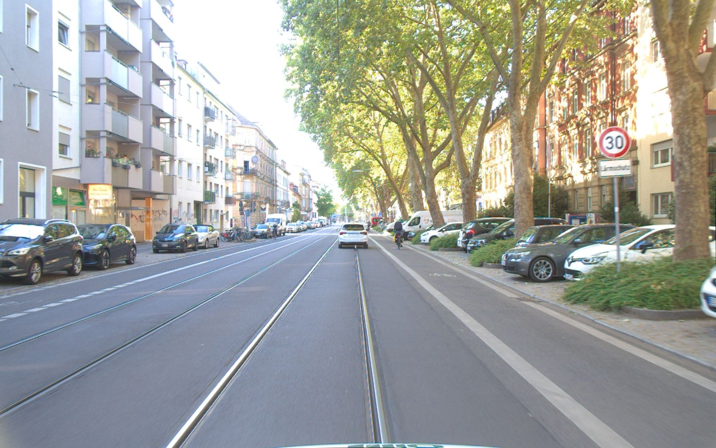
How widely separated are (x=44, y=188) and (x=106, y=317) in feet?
74.5

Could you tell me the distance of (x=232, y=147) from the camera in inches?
2954

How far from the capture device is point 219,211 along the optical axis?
67.8m

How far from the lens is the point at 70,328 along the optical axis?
8461mm

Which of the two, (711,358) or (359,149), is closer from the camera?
(711,358)

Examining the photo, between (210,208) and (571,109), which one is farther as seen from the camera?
(210,208)

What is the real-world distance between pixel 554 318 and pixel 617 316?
1065 millimetres

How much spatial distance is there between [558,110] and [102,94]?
35.1 m

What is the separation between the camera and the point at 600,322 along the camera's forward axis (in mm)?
9851

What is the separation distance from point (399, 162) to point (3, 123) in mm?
50885

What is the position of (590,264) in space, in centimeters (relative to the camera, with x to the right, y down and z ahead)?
(524, 98, 1391)

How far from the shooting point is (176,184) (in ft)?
152

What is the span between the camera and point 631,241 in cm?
1393

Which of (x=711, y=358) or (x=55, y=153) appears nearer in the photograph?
(x=711, y=358)

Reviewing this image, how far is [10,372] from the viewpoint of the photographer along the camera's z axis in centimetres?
612

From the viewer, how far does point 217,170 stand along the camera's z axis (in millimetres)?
66741

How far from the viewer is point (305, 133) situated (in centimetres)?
6304

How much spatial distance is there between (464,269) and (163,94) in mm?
30510

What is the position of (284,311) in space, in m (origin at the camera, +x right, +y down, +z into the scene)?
(-1.34, 1.46, 10.11)

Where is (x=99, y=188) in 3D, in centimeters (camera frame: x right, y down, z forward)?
(-1500, -171, 3411)

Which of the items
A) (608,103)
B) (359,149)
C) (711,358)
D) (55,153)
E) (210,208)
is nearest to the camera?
(711,358)

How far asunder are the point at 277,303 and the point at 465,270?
981cm

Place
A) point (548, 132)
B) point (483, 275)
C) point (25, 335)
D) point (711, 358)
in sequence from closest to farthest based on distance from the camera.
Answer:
point (711, 358) < point (25, 335) < point (483, 275) < point (548, 132)
